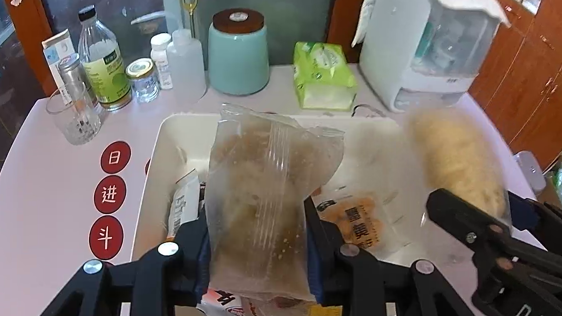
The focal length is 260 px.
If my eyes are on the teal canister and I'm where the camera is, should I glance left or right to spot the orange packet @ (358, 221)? Right.
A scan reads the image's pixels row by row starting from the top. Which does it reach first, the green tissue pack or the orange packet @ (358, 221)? The green tissue pack.
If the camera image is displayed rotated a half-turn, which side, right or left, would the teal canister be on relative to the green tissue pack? Right.
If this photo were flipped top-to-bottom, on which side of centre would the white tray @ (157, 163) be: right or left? Left.
